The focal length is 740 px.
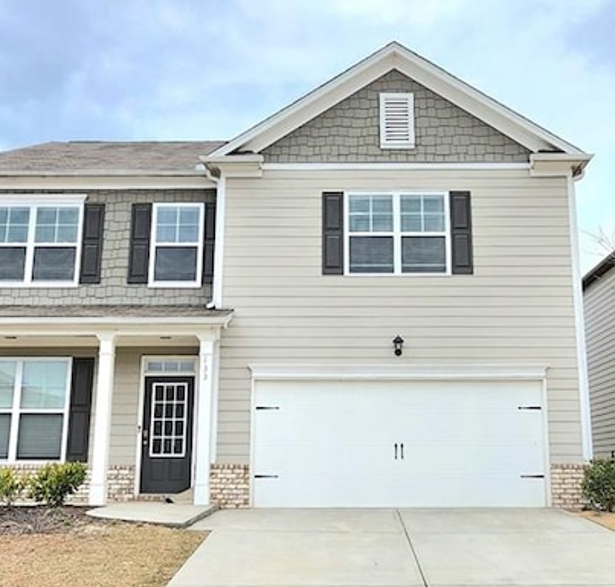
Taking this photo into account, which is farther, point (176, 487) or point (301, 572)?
point (176, 487)

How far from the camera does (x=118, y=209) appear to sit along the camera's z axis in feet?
42.8

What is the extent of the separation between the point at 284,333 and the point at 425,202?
3.25m

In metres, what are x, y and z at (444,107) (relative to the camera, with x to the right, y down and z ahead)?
(2.36, -3.21, 12.98)

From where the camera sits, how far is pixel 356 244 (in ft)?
40.8

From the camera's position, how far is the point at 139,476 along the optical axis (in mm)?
12061

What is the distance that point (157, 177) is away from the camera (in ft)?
42.6

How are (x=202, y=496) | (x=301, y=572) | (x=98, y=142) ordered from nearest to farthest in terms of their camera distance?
(x=301, y=572) < (x=202, y=496) < (x=98, y=142)

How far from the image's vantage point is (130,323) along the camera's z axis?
11.3m

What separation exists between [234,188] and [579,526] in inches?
289

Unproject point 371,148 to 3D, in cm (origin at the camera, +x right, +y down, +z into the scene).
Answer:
(109, -248, 1279)

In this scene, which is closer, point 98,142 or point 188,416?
point 188,416

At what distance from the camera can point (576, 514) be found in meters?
10.8

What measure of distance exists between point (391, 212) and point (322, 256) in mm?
1396

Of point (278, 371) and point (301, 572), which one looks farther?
point (278, 371)

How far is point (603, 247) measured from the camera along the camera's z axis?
12.3 meters

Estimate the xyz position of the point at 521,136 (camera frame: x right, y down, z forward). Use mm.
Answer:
(3595, -2656, 12764)

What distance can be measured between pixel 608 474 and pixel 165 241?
313 inches

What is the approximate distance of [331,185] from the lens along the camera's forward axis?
1263cm

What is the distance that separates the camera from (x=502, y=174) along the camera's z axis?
12.7 metres

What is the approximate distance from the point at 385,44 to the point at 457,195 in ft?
9.56

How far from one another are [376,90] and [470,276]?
3.65 metres

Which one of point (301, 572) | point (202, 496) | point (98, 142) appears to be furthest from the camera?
point (98, 142)
